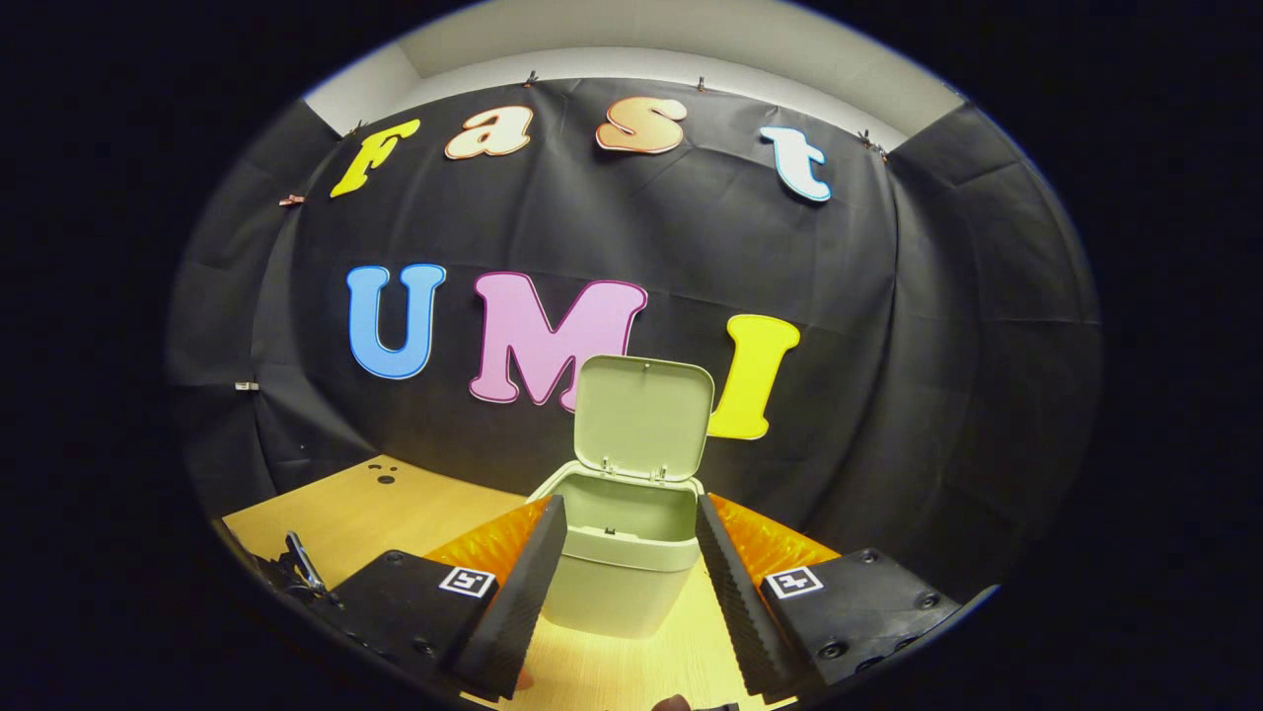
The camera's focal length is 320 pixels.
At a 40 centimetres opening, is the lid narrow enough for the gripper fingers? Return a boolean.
true
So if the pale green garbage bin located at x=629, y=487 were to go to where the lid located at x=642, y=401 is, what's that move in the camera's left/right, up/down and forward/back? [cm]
right 1.9 centimetres, up 15.1 centimetres and back 2.0 centimetres
